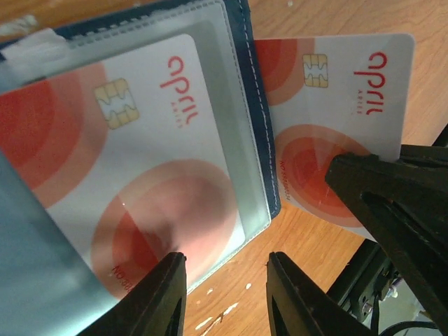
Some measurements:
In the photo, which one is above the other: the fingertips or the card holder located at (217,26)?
The card holder located at (217,26)

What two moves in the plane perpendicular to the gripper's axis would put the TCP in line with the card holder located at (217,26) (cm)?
Left 0.3 cm, up 7.6 cm

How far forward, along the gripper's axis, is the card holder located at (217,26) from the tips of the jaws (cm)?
Approx. 2.1 cm

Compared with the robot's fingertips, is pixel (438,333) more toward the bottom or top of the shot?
Bottom

